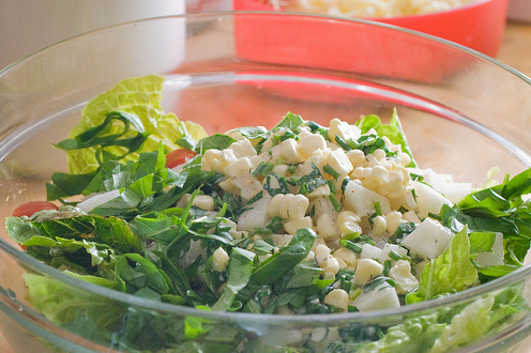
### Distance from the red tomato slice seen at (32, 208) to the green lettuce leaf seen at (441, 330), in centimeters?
23.0 centimeters

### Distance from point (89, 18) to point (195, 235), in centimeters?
20.2 centimeters

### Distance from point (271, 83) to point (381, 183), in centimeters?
16.0 centimeters

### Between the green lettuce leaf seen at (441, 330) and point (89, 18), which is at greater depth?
point (89, 18)

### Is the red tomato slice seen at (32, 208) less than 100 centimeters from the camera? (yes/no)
yes

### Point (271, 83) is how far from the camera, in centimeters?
64.0 centimeters

